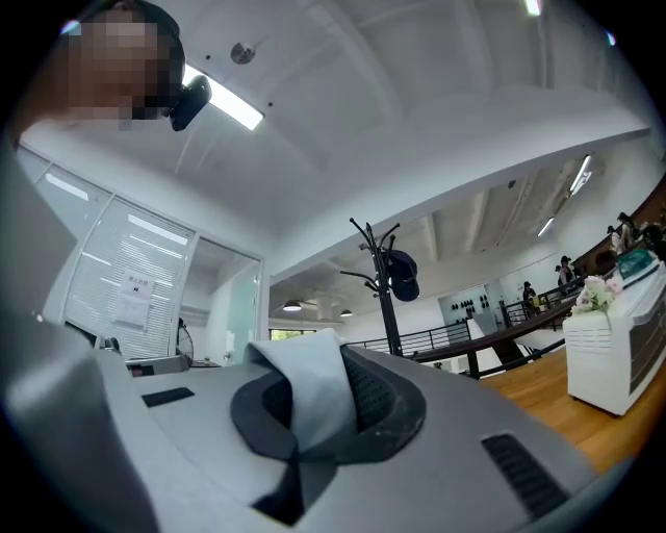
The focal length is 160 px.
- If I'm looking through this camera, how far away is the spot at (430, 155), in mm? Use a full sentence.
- Measured from the camera, the spot at (430, 155) is 1304 mm away.
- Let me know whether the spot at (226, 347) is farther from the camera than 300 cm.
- No
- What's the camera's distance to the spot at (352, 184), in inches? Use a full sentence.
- The camera is separated from the spot at (352, 184) by 73.4 in.
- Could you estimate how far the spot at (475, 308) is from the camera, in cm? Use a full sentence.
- From the lens, the spot at (475, 308) is about 487.7 cm away.
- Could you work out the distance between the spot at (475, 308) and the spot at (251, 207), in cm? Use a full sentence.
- Between the spot at (475, 308) and the spot at (251, 207), the distance is 780.3 cm.
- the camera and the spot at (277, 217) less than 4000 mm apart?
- Yes
